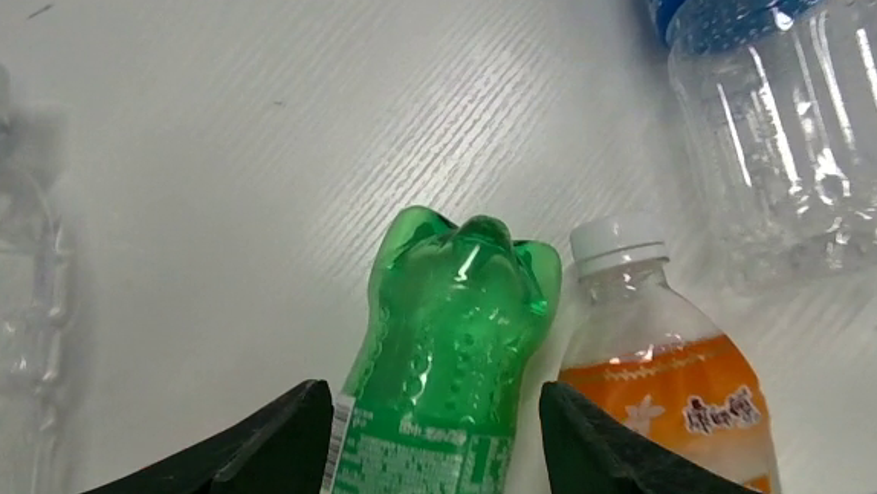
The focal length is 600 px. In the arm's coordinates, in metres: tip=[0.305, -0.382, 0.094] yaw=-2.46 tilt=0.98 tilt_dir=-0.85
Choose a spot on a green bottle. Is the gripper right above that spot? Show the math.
Green bottle: pixel (451, 312)
Spot straight below the gripper: (436, 392)
Gap right in the picture ~ 0.005 m
Gap up in the picture ~ 0.022 m
Picture right, in the arm's axes = (cos(yaw), sin(yaw)) = (cos(-2.46), sin(-2.46)) = (-0.777, -0.630)
Picture up, in the arm's axes = (-sin(yaw), cos(yaw)) = (0.630, -0.777)
Move = gap right * picture right + gap up * picture up = 0.005 * (-0.777, -0.630) + 0.022 * (0.630, -0.777) = (0.010, -0.020) m
Target = tip + move = (0.305, -0.382) + (0.010, -0.020) = (0.315, -0.402) m
Distance to move = sqrt(0.010**2 + (-0.020)**2) = 0.022 m
Lined up (within 0.02 m)? 0.022 >= 0.02, so no
